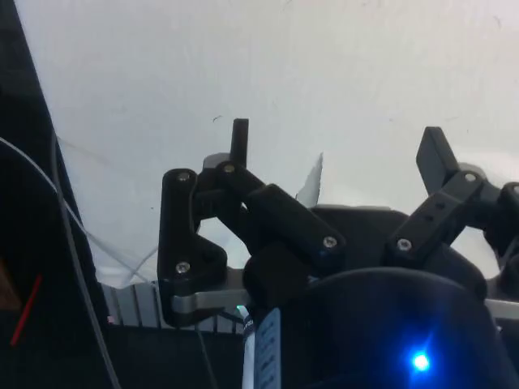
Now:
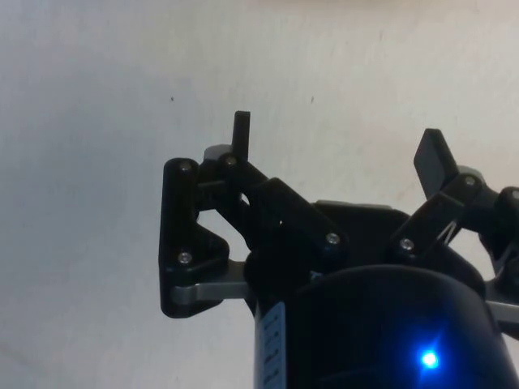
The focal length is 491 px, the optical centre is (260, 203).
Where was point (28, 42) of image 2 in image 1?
out of view
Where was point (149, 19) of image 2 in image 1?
out of view
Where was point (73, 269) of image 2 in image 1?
[127, 99]
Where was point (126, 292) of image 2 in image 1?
[170, 116]
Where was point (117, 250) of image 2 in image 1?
[155, 80]
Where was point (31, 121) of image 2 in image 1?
out of view
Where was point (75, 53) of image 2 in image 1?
out of view
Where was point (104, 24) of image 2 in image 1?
out of view
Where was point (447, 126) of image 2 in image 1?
out of view
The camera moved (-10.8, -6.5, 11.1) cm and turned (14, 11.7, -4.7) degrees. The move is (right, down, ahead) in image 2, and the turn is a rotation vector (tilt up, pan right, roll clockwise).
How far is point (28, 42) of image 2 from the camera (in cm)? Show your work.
In image 1: out of view, so can't triangulate
Depth by eye ≈ 37.9 cm
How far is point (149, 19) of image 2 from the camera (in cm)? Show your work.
In image 1: out of view, so can't triangulate
Depth by eye ≈ 37.3 cm
